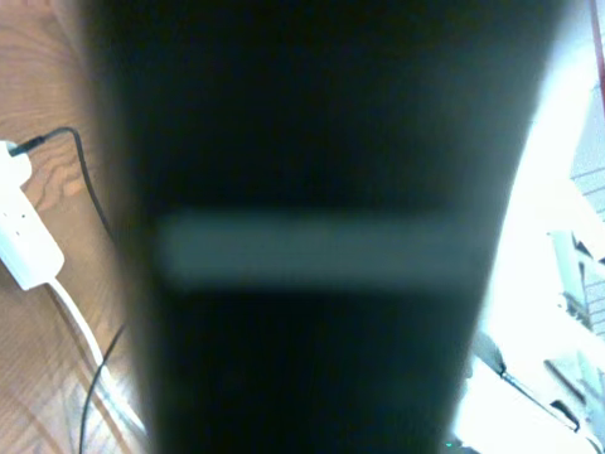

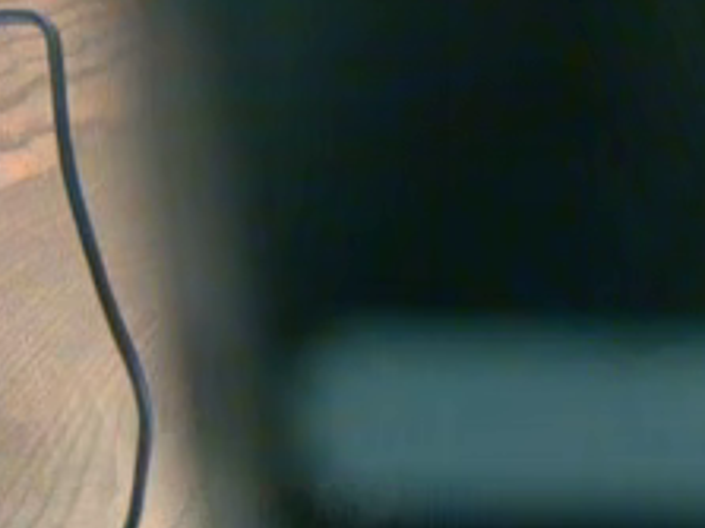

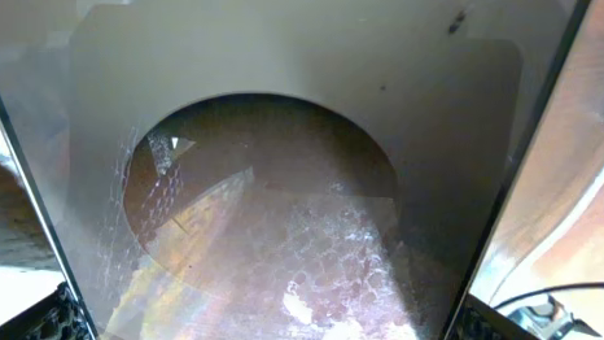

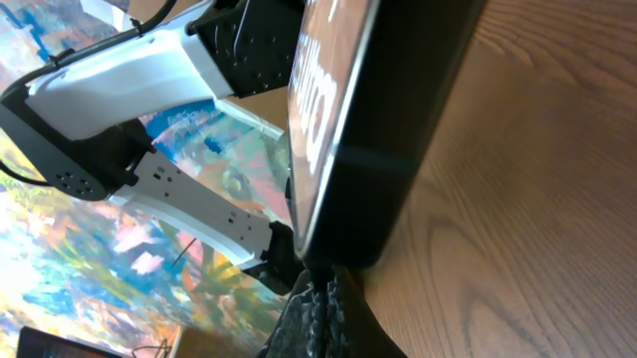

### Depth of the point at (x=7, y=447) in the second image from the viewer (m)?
roughly 0.55m

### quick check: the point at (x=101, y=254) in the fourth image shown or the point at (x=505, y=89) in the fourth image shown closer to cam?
the point at (x=505, y=89) in the fourth image shown

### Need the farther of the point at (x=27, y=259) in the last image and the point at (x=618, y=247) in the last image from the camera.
the point at (x=27, y=259) in the last image

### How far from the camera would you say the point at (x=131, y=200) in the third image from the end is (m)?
roughly 0.75m

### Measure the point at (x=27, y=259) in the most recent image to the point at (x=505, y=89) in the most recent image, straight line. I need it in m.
roughly 1.66m

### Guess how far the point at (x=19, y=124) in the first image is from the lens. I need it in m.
roughly 0.50m

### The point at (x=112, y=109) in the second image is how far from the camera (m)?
roughly 0.77m

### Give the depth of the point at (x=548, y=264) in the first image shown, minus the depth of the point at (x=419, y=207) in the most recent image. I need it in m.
2.92m

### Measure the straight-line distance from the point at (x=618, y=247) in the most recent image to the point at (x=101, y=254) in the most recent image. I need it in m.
roughly 1.50m

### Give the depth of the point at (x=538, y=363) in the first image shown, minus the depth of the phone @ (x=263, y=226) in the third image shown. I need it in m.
3.47m

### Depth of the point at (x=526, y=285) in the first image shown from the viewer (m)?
roughly 3.42m

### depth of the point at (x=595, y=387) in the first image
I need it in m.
roughly 3.30m

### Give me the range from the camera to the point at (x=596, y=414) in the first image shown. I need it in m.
roughly 3.34m

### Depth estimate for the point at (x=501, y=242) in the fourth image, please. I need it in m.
roughly 0.32m

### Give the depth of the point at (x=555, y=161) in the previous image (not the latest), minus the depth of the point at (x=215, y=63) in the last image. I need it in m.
0.07m

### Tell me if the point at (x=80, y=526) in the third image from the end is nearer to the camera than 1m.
yep

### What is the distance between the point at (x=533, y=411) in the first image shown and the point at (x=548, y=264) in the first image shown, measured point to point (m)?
roughly 3.52m

